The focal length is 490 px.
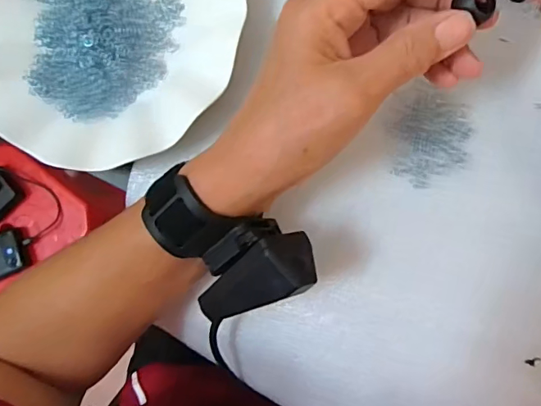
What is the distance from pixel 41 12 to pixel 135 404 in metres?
0.351

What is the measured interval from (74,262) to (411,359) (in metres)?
0.208

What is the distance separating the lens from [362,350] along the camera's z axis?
0.303 meters

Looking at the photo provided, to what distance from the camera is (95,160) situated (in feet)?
1.003

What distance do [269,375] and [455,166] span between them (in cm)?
18.1

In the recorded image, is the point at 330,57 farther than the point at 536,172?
No

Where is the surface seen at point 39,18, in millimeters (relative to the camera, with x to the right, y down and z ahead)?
(-153, -123, 314)

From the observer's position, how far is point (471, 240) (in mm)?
286

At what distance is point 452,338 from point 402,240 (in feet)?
0.204

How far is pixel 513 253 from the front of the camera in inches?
11.08

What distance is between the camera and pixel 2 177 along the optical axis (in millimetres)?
813

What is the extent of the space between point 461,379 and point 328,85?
0.637 ft

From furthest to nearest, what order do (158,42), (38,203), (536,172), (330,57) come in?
(38,203) → (158,42) → (536,172) → (330,57)

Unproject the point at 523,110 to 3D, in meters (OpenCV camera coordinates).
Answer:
(0.149, -0.055, 0.283)

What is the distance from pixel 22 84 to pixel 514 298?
33.1 cm

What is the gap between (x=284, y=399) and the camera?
1.095ft

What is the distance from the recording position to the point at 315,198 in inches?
11.49

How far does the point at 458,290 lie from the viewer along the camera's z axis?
0.288 metres

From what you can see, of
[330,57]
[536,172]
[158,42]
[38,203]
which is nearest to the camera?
[330,57]

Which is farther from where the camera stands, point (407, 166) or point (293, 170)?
point (407, 166)

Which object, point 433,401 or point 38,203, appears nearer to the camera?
point 433,401

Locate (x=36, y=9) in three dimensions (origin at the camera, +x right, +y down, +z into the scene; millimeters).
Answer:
(-156, -130, 316)

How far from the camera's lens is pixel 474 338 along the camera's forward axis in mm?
287
